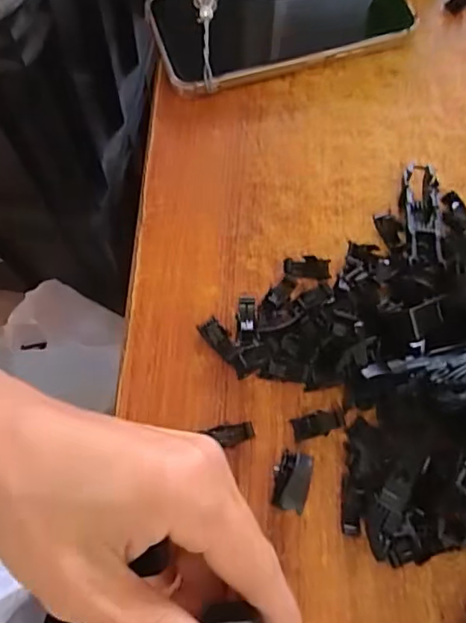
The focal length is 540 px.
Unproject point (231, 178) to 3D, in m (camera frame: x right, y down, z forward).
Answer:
(-0.001, -0.080, 0.321)

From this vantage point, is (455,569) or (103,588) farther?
(455,569)

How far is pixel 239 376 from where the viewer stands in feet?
0.92

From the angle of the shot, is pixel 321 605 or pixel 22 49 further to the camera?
pixel 22 49

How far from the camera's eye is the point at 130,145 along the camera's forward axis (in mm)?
690

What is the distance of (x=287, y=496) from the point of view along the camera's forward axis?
253 millimetres

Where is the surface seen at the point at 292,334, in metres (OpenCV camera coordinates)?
(0.031, 0.012, 0.284)

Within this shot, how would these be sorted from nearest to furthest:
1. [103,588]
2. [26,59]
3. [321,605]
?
[103,588] < [321,605] < [26,59]

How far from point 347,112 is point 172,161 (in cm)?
11.7

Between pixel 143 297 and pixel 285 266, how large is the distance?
80mm

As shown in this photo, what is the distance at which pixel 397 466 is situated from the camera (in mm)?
256

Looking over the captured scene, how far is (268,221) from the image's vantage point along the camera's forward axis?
314 millimetres

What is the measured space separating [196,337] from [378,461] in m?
0.11

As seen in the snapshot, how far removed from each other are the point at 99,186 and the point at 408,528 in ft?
1.62

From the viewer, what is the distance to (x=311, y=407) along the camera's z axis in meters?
0.28

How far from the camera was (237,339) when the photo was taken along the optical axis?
0.926ft

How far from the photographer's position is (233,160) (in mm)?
325

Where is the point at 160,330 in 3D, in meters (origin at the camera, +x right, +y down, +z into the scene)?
(-0.039, 0.010, 0.291)

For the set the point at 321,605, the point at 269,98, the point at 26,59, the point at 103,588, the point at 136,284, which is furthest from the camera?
the point at 26,59

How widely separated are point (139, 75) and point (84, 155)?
20.3cm

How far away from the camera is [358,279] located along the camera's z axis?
0.28 m

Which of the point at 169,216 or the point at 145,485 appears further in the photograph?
the point at 169,216

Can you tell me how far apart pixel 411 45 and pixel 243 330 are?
0.23 m
